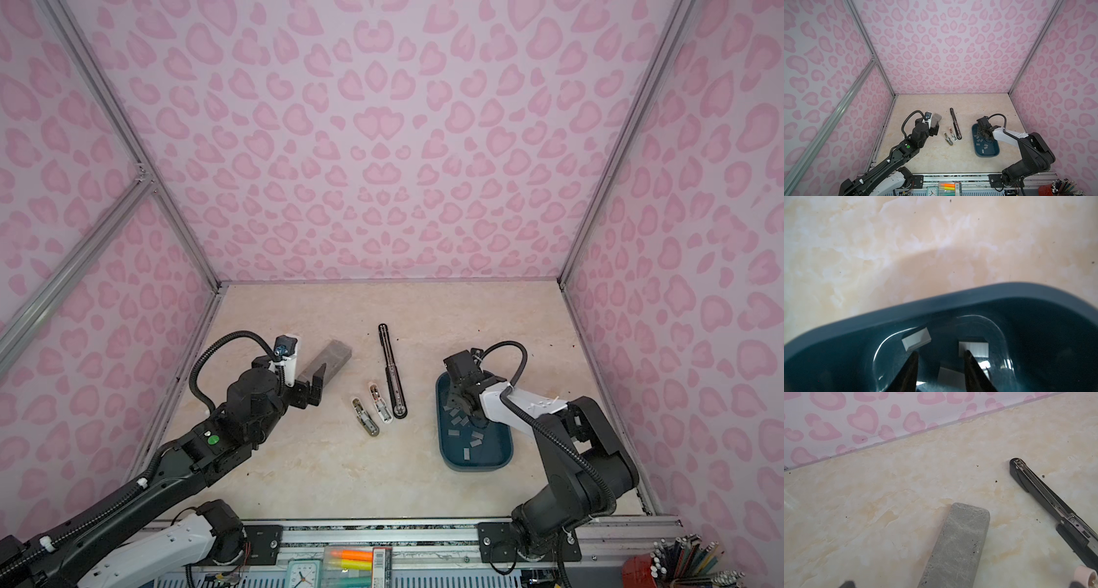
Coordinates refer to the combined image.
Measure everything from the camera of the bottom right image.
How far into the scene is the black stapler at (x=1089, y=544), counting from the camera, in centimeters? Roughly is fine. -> I'd say 29 centimeters.
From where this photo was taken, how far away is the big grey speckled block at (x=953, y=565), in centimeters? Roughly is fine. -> 31 centimeters, roughly.
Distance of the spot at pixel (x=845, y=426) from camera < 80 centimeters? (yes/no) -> Yes.
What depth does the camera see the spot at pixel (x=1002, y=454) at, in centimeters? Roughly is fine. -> About 46 centimeters from the camera.
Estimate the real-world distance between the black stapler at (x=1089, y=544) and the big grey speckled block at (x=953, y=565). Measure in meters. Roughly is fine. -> Straight line: 0.19 meters.
